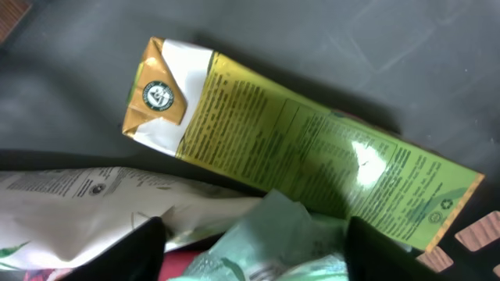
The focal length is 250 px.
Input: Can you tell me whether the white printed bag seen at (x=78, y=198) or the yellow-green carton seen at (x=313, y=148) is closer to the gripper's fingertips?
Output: the yellow-green carton
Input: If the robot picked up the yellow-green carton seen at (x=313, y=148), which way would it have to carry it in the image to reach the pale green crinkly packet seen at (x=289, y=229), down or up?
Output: down
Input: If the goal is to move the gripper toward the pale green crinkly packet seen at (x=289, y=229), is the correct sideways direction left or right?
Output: right
